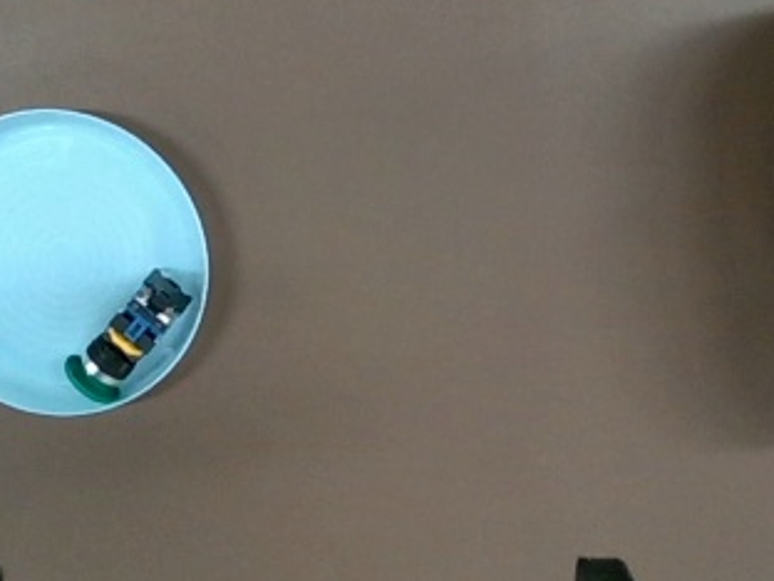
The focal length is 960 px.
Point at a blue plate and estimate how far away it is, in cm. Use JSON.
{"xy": [43, 217], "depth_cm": 58.2}
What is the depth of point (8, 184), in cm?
58.0
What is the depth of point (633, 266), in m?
0.568
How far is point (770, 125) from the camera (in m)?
0.552
